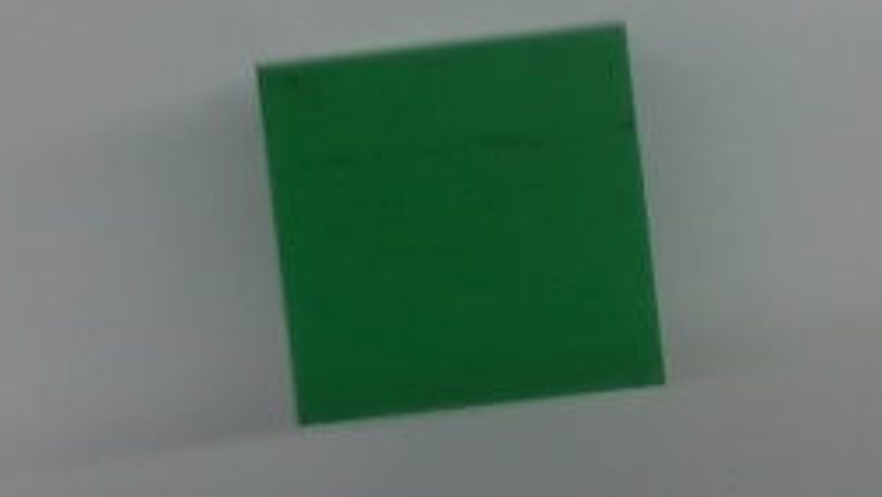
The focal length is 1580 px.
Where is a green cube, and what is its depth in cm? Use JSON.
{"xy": [449, 148], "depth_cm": 21.7}
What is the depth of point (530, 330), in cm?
21.6
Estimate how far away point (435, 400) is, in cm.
21.6
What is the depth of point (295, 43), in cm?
26.4
